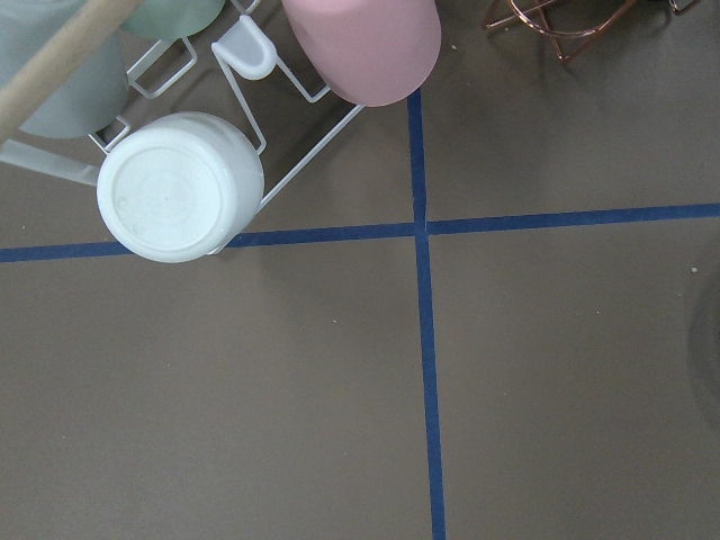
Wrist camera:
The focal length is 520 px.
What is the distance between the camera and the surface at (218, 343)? 0.38 m
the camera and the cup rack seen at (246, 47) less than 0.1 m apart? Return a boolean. false
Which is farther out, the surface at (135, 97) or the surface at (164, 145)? the surface at (135, 97)
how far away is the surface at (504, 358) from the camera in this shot 0.38 m
